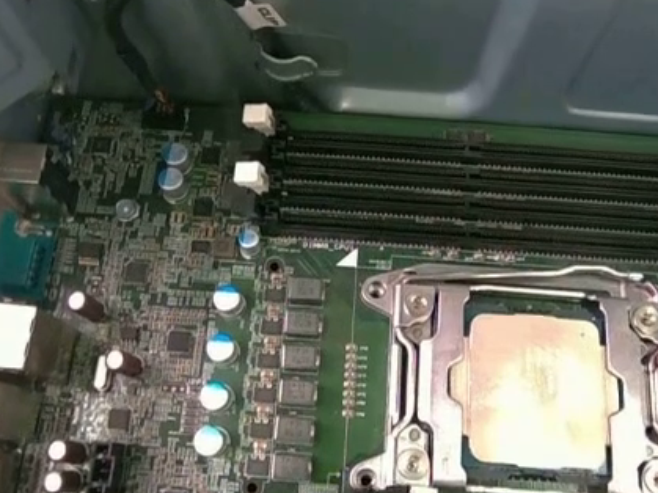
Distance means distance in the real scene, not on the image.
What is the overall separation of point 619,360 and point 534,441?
0.118 ft

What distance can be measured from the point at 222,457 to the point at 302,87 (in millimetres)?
119

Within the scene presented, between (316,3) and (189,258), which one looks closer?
(316,3)

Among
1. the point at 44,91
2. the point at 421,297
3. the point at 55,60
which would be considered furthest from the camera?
the point at 44,91

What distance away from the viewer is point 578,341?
18.0 centimetres

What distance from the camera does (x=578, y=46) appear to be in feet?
0.583

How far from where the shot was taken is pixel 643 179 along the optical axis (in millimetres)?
204

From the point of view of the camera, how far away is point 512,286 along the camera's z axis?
18.8 cm

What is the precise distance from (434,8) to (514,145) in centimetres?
5.8

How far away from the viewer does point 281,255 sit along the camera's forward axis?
7.79 inches

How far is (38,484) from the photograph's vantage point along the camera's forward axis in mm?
173

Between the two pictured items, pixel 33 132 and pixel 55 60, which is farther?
pixel 33 132

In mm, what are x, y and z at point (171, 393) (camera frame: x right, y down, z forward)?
(-46, 43, 183)

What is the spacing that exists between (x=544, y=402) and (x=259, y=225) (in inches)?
3.88

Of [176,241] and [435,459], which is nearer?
[435,459]

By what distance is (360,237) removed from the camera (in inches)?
7.79

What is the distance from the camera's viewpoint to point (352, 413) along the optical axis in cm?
18.0

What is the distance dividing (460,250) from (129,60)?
115mm

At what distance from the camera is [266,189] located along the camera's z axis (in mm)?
193

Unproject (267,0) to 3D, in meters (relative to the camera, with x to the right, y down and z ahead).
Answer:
(-0.017, -0.067, 0.173)

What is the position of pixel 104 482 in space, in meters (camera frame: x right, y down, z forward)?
(-0.061, 0.064, 0.166)

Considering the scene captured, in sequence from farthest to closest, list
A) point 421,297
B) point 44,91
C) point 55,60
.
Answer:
point 44,91, point 421,297, point 55,60

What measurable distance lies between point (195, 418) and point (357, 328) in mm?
54
